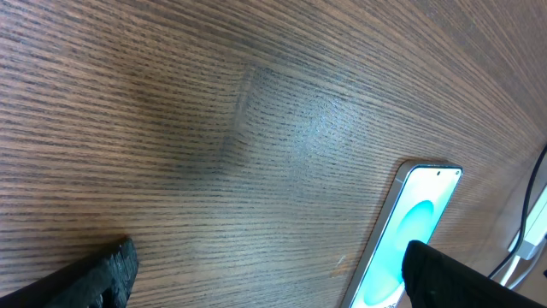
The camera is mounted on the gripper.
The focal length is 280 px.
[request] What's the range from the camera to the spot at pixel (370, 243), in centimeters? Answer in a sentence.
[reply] From where the picture was taken, the spot at pixel (370, 243) is about 18.5 cm away.
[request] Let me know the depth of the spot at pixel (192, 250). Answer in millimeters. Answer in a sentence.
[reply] Measured from the camera, the spot at pixel (192, 250) is 113 mm away.
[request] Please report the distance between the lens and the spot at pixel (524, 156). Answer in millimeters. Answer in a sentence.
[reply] The range from the camera to the spot at pixel (524, 156) is 296 mm.
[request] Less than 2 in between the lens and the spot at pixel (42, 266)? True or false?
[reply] False
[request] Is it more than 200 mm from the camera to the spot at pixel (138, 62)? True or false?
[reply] False
